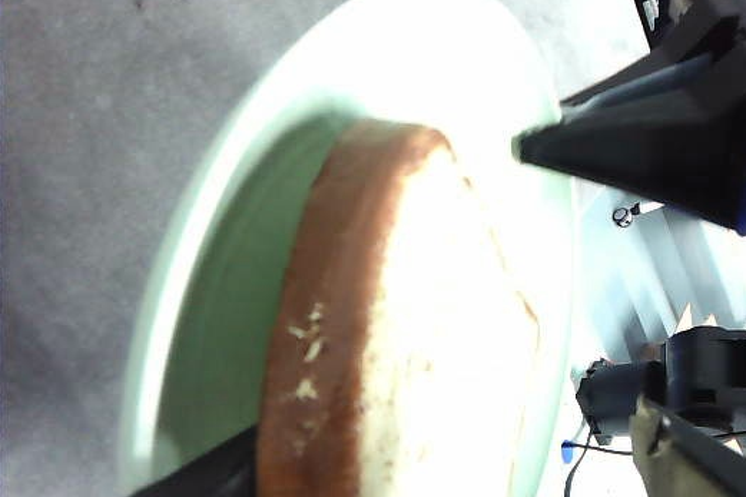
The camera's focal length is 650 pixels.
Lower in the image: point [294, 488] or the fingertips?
point [294, 488]
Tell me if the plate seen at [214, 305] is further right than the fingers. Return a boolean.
false
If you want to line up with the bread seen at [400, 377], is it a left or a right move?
left
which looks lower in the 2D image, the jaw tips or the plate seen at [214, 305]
the jaw tips
